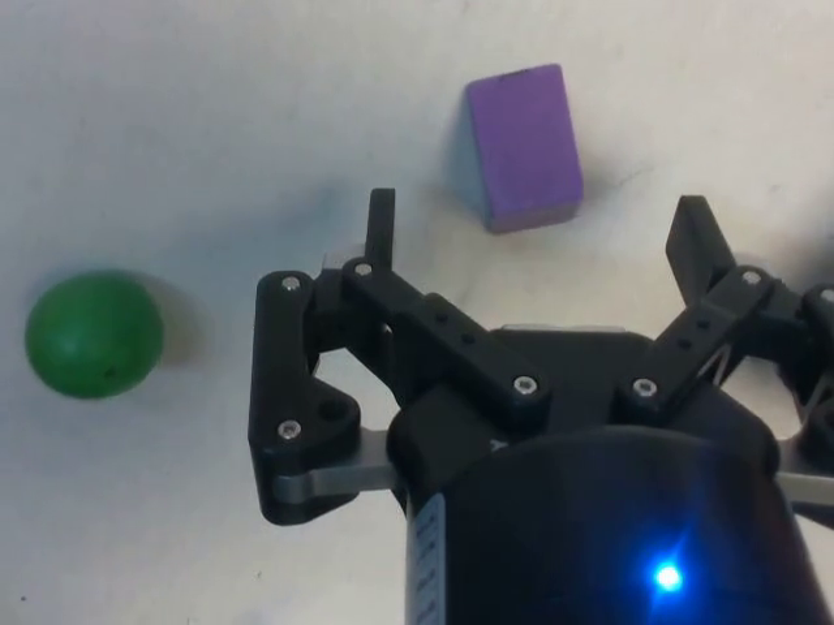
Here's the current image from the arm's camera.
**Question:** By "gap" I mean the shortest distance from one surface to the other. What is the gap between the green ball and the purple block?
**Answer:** 0.121 metres

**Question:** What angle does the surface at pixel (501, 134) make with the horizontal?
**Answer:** 44 deg

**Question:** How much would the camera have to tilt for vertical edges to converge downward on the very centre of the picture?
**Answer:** 41 deg

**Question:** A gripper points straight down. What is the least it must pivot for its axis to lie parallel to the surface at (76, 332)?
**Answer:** 44 deg

